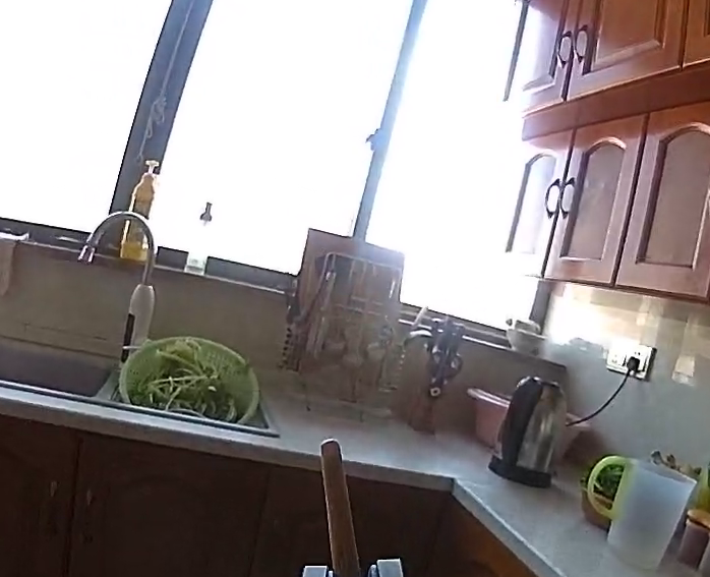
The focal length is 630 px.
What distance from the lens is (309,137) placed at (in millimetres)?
1832

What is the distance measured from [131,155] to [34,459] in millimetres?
985

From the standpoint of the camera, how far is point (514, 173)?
1816mm

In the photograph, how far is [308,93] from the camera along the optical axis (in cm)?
183.2

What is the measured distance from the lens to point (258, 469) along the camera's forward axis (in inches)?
42.38

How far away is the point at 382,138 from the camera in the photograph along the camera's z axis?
1.874 meters

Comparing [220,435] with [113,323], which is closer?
[220,435]

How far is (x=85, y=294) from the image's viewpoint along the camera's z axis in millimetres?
1482

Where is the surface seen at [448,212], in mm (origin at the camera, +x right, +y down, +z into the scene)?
(286, -243, 1941)

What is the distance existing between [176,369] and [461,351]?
2.458ft

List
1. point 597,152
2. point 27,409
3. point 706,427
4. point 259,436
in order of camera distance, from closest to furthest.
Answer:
point 27,409 < point 259,436 < point 706,427 < point 597,152

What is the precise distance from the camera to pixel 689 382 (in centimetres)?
132.9

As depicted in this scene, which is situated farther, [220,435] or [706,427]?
[706,427]

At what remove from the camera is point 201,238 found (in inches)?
65.86

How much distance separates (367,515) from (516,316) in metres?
1.023

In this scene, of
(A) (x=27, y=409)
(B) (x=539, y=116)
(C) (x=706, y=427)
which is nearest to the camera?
(A) (x=27, y=409)

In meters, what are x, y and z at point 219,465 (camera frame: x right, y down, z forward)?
(-0.241, 0.307, 1.058)

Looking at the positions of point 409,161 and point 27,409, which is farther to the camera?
point 409,161

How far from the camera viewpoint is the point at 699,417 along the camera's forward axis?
125.9cm

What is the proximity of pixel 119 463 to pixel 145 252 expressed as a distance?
0.650 meters

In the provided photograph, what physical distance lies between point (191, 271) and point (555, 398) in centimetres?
94.2

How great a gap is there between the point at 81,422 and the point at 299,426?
459 mm

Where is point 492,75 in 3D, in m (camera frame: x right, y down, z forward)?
(0.433, -0.695, 1.909)
